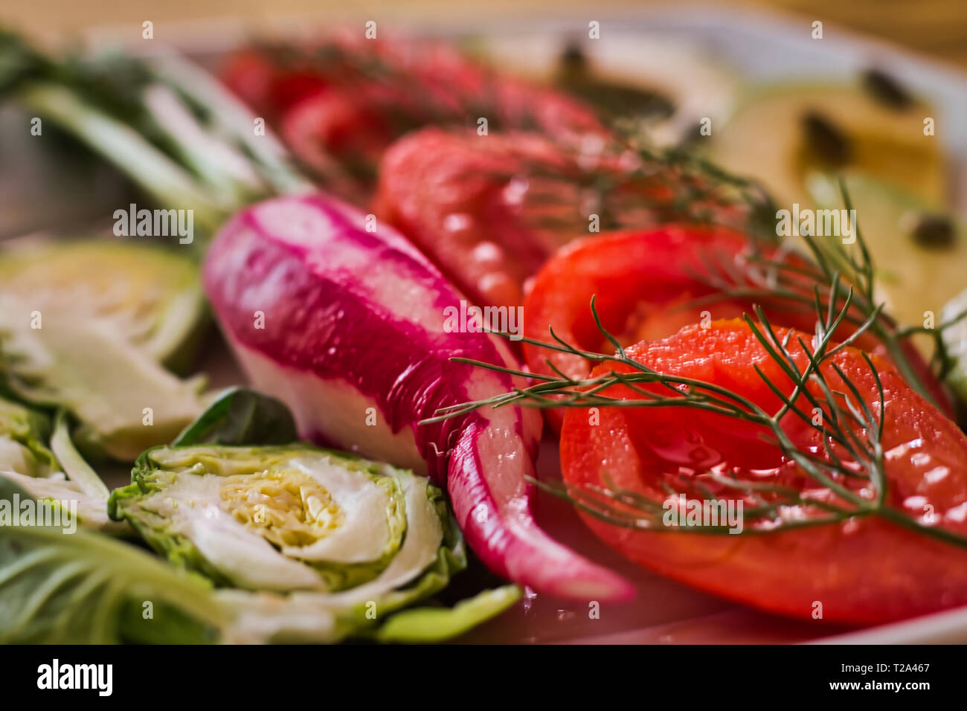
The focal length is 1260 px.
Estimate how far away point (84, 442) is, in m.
0.151
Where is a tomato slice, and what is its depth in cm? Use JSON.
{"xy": [657, 295], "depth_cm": 15.4}
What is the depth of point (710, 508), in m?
0.122
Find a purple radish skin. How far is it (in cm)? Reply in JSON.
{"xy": [387, 372], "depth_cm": 14.0}
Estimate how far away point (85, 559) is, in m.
0.119
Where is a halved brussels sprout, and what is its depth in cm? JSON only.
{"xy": [283, 518], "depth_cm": 12.9}
